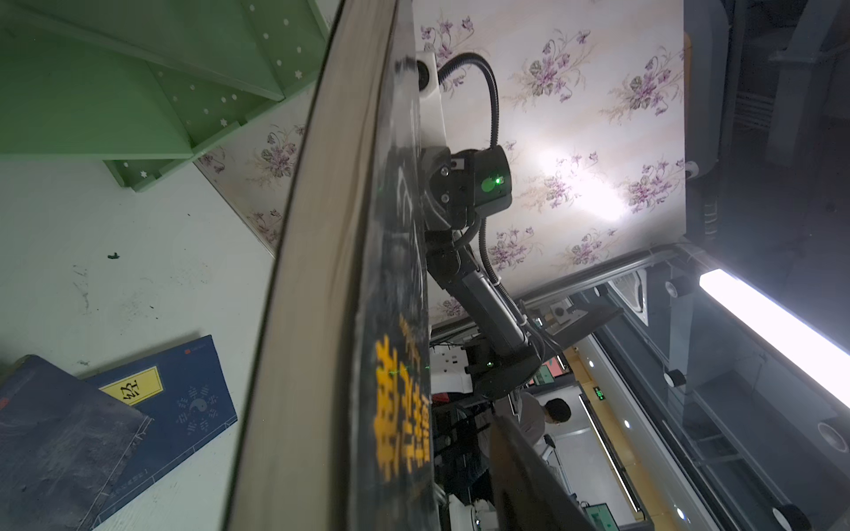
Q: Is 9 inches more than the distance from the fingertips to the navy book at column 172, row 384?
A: Nope.
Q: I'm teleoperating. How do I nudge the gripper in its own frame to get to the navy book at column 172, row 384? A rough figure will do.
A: 12 inches to the left, 8 inches down, 8 inches forward.
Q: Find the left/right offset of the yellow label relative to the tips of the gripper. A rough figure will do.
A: 13 inches to the left.
